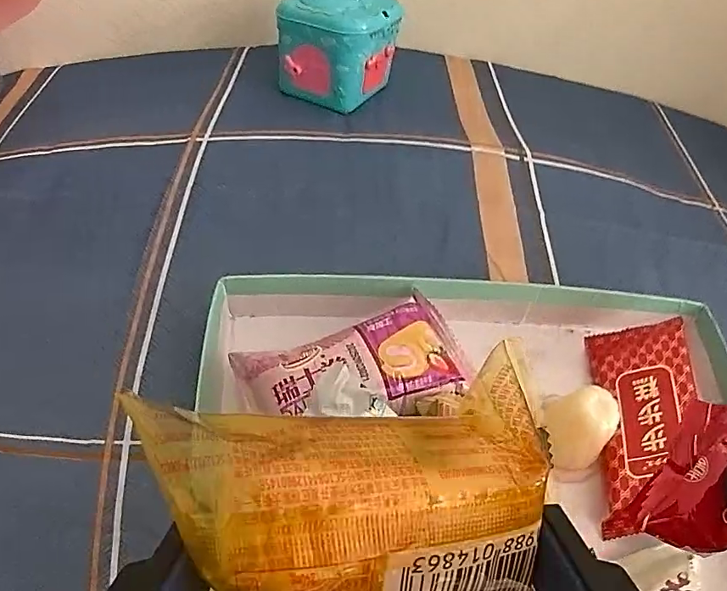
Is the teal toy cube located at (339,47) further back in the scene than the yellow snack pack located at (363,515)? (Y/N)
Y.

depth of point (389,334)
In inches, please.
9.1 inches.

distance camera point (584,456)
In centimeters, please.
22.3 centimeters.

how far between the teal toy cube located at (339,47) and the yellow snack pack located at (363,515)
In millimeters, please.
340 millimeters.

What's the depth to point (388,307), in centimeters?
27.0 centimeters.

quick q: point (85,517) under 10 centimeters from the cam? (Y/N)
N.

